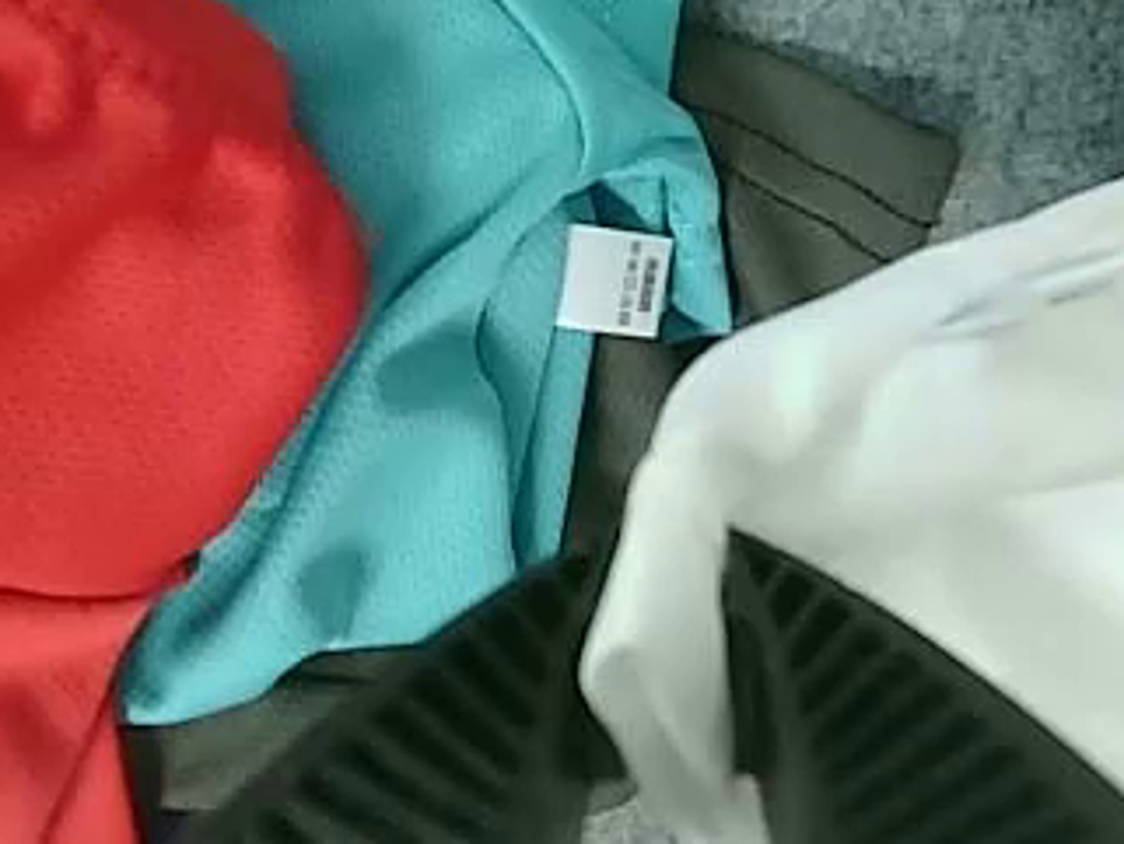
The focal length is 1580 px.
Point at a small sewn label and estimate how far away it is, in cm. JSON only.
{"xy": [618, 271], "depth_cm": 20.0}
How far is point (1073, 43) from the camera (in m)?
0.213
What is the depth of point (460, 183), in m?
0.187
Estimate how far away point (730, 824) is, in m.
0.125
